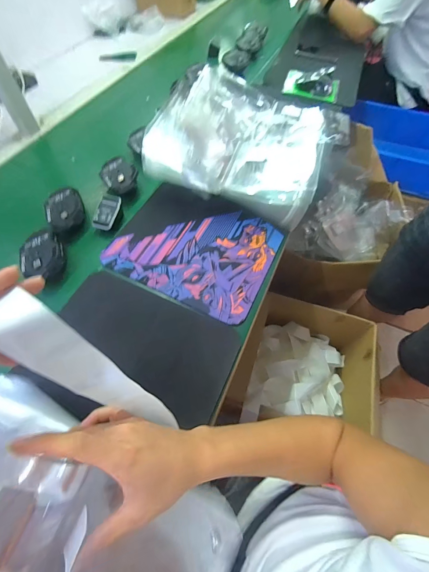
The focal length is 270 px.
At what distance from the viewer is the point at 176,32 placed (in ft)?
3.539

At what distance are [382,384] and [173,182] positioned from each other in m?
0.902

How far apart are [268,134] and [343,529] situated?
2.298 feet

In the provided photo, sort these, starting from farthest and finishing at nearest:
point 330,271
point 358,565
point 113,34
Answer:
point 113,34
point 330,271
point 358,565

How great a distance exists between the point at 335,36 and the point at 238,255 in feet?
3.896

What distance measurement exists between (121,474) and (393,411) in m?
1.160

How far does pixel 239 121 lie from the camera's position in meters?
0.624

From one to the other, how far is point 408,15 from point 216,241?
3.922 ft

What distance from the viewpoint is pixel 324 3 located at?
1035 mm

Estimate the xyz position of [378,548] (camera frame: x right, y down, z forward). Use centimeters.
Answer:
(12.2, 19.5, 20.1)

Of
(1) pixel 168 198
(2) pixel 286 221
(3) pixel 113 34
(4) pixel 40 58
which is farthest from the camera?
(3) pixel 113 34

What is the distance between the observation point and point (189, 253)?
1.722 feet

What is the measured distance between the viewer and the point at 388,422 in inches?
40.95

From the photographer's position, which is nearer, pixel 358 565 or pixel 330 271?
pixel 358 565

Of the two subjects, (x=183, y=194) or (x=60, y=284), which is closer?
(x=60, y=284)

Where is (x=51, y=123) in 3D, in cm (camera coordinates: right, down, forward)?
(-44.4, -44.5, 73.9)

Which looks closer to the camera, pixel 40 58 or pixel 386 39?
pixel 40 58

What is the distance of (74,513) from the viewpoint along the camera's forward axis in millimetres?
255

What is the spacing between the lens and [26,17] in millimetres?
888

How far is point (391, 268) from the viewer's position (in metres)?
0.707

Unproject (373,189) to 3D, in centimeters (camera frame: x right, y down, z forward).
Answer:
(60.7, -36.9, 103.5)

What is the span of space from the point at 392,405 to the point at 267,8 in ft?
6.744

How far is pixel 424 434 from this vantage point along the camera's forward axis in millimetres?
1022
